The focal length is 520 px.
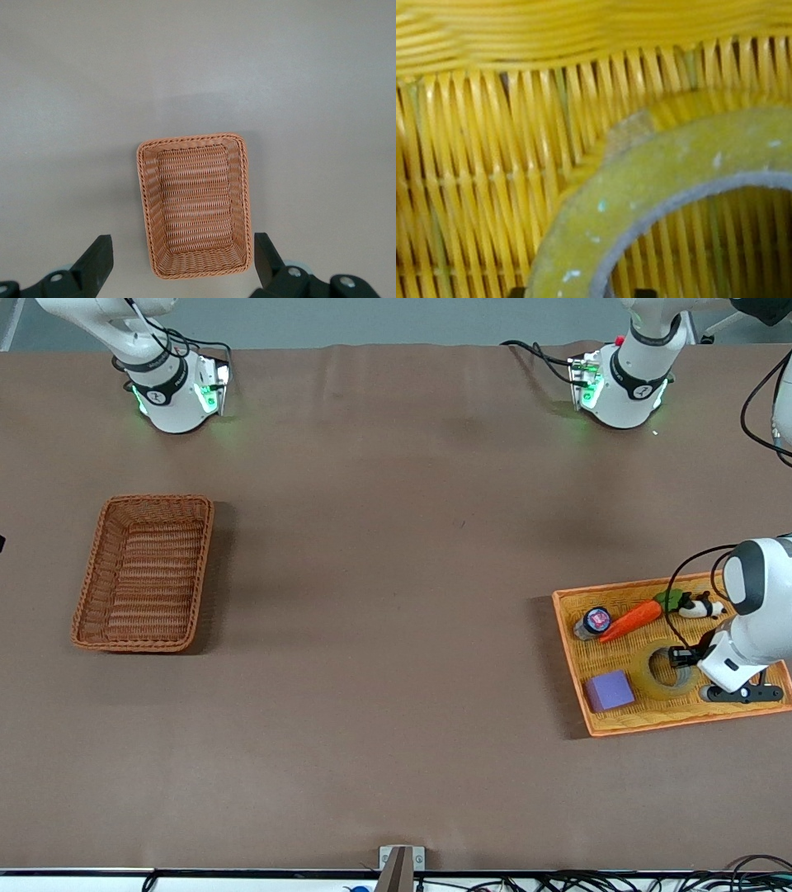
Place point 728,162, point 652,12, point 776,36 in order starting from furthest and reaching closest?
point 776,36
point 652,12
point 728,162

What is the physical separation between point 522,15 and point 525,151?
0.166 feet

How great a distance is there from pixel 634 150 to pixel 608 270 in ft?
0.099

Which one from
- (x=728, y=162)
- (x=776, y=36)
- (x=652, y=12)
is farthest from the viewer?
(x=776, y=36)

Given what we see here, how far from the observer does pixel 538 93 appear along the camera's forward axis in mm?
165

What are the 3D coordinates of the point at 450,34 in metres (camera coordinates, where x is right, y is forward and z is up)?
(-0.038, 0.141, 0.031)

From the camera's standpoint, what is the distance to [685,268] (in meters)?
0.175

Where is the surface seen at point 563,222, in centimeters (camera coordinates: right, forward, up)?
(-0.7, 12.3, -1.7)

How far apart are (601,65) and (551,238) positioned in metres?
0.062

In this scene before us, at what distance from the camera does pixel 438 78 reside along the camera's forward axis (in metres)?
0.165

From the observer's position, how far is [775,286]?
6.93 inches

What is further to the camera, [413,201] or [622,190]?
[413,201]

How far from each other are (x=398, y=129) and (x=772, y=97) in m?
0.119

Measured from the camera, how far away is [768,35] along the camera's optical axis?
15.8 centimetres

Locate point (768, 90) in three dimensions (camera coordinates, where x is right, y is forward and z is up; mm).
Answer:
(55, 162, 18)

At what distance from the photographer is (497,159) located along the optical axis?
168mm

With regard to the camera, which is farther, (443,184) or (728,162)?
(443,184)

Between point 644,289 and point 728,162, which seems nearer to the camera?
point 728,162

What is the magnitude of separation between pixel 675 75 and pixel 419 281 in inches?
4.35

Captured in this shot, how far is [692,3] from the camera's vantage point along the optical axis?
0.441 feet

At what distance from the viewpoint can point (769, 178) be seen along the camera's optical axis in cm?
11.8

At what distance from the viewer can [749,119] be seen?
11.6 cm
